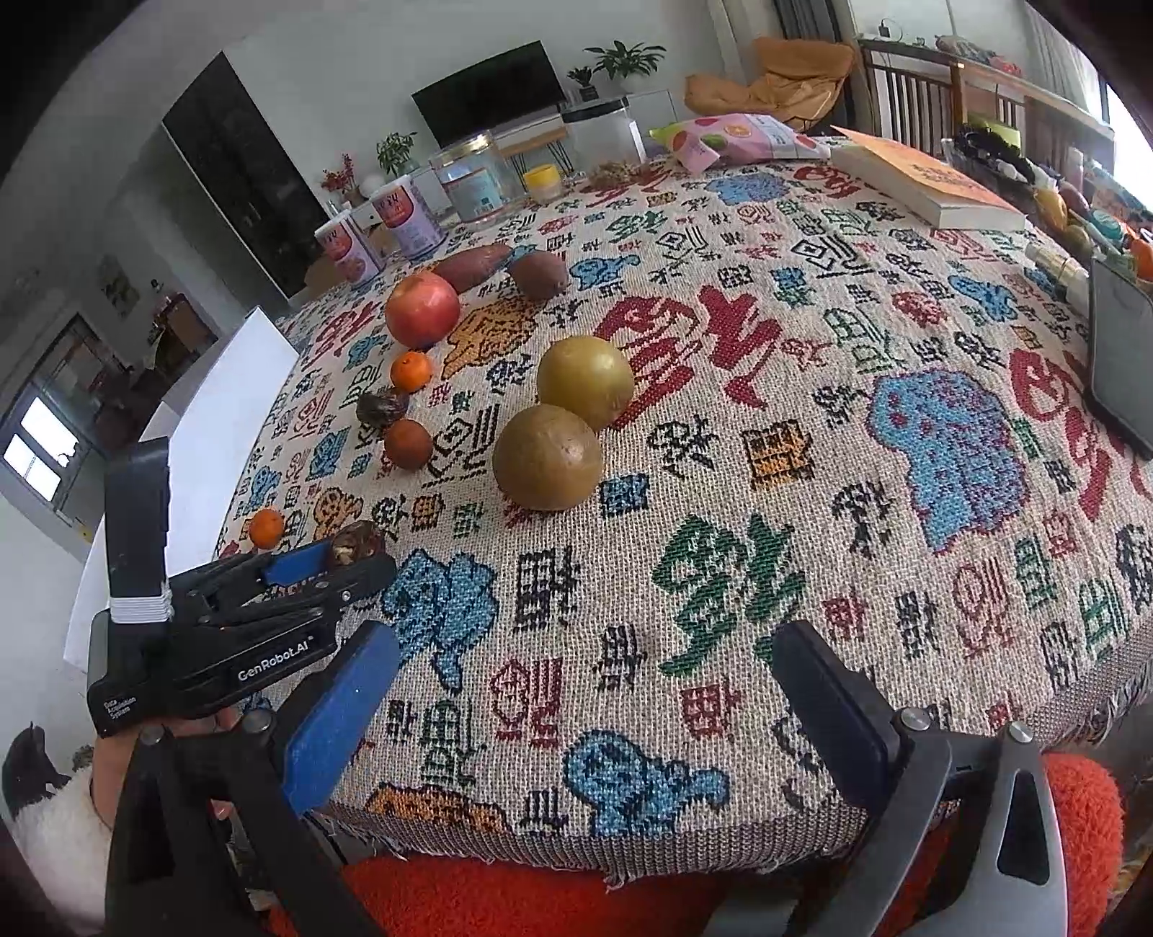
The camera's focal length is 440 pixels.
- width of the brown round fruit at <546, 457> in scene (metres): 0.05
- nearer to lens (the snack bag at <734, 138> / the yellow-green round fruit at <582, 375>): yellow-green round fruit
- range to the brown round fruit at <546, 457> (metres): 0.18
